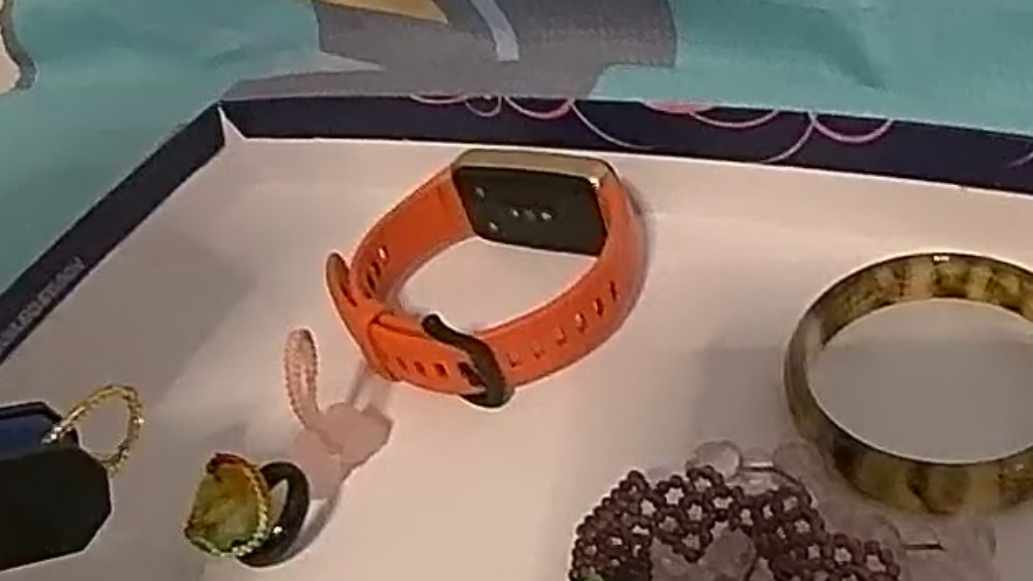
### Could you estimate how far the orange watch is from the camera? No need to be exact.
It's about 0.23 m away.

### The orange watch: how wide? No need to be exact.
About 0.07 m.

